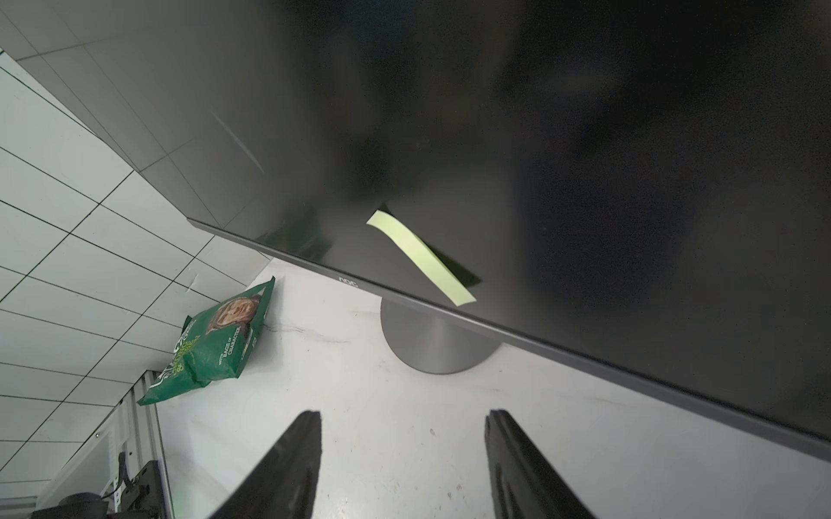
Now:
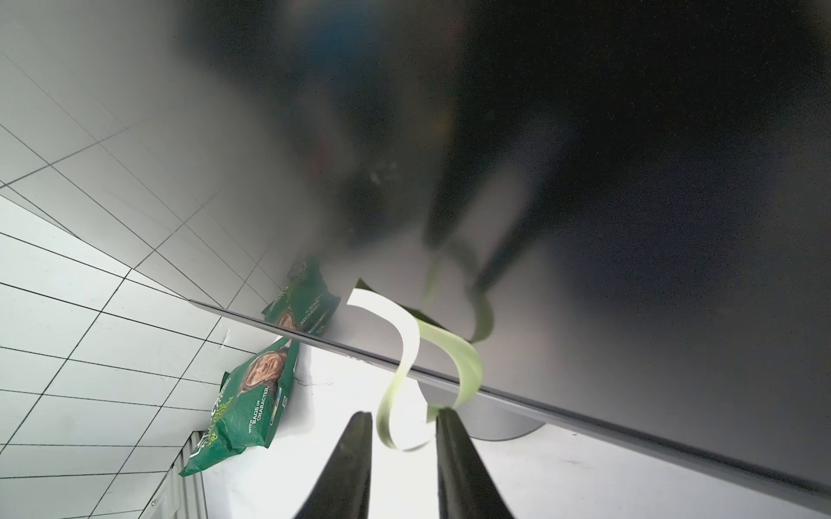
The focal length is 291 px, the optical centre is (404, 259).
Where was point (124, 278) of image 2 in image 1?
[98, 203]
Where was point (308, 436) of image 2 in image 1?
[276, 374]
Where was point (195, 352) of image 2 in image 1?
[161, 291]
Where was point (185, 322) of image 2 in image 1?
[155, 258]
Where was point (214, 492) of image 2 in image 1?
[169, 424]
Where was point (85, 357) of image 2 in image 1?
[46, 276]
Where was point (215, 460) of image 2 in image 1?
[175, 392]
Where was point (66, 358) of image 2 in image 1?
[26, 275]
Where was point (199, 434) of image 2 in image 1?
[153, 372]
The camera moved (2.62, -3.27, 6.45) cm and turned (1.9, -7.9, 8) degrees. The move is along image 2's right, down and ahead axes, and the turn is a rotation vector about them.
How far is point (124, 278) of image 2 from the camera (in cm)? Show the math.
In image 1: (98, 203)
Lens distortion: small
Corrected for the turn = (98, 203) rotated by (-1.9, 7.9, -8) degrees = (170, 254)
Parallax in x = 170 − 124 = 46 px
Pixels from centre = 170 − 404 = -234 px
Depth = (focal length × move right − pixels from centre × move ahead) / parallax = (291 × 2.62 − (-234) × 6.45) / 46 = (762.42 − (-1509.3)) / 46 = 2271.72 / 46 = 49.4 cm
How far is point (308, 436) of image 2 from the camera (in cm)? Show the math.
In image 1: (276, 374)
Lens distortion: small, but non-square pixels can throw off triangulation
Depth by eye ≈ 45.3 cm
